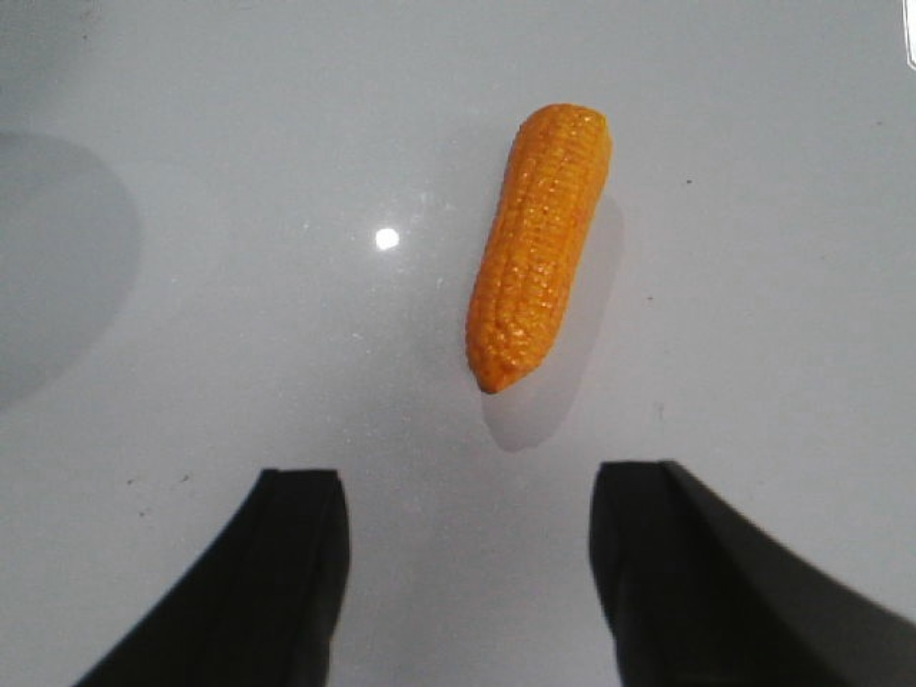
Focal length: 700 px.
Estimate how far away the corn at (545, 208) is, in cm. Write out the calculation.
True size ≈ 13.1 cm
Edges: (497, 390), (574, 104)
Size in pixels = √((574 − 497)² + (390 − 104)²) = 296 px
Depth = focal length × true size ÷ size in pixels = 700 × 13.1 ÷ 296 = 31.0 cm
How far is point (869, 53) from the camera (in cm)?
36.6
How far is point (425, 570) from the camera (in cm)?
27.6
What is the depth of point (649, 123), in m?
0.357
